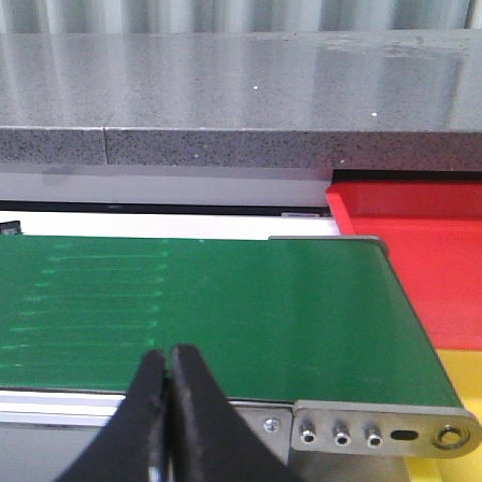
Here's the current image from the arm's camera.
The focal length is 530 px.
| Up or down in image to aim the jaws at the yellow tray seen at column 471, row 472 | down |
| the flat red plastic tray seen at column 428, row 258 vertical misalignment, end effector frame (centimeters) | down 10.3 |
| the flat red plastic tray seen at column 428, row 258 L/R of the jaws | right |
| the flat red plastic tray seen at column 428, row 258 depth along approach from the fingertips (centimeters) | 33.5 |
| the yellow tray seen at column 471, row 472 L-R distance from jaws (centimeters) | right 15.7 |
